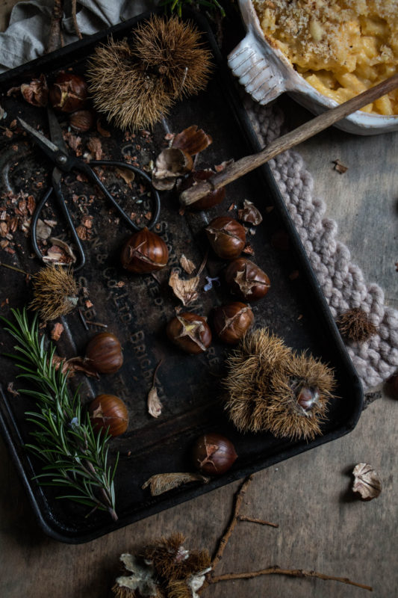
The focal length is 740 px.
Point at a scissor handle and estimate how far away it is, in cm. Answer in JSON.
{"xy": [67, 219], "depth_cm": 51.1}
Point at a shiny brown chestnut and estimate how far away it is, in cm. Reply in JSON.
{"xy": [144, 253], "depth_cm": 49.6}
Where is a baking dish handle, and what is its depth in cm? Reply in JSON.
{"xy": [257, 69], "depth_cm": 49.1}
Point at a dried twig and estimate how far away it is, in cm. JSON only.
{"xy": [288, 573], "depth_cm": 53.3}
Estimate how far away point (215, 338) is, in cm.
51.3
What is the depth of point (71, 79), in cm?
50.4
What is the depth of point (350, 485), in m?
0.54
